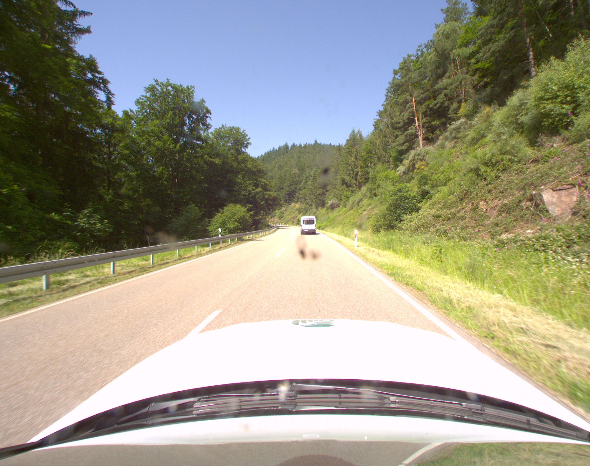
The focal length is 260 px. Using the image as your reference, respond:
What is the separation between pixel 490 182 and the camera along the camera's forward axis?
1363 cm

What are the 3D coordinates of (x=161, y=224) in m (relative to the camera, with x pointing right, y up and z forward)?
(-21.48, 1.47, 43.22)

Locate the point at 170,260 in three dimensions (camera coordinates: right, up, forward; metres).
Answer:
(-5.42, -1.16, 11.73)

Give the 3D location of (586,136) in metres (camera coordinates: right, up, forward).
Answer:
(12.64, 4.14, 10.30)

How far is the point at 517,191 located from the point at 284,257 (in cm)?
1130

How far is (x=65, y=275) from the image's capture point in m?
7.23

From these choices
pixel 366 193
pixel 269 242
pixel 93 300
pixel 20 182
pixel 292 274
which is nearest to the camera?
pixel 93 300

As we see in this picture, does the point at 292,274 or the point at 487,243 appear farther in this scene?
the point at 487,243

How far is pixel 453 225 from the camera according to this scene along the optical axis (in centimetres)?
1371

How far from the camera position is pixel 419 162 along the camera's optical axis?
32347 millimetres

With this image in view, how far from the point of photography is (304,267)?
8977 mm

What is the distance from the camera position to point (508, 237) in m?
9.24

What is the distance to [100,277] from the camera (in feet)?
26.2

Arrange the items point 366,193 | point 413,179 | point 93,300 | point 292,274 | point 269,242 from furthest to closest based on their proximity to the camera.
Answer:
1. point 366,193
2. point 413,179
3. point 269,242
4. point 292,274
5. point 93,300

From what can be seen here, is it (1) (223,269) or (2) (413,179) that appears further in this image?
(2) (413,179)

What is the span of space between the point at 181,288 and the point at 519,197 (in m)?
13.7

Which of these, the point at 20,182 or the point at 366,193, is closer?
the point at 20,182

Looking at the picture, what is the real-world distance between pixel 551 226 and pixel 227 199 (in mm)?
53511

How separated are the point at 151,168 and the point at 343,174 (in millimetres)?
44968

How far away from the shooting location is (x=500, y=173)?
1331 cm

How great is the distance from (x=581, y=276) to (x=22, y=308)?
11.1 metres

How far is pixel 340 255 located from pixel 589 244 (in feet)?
26.5

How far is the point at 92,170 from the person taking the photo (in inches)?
904
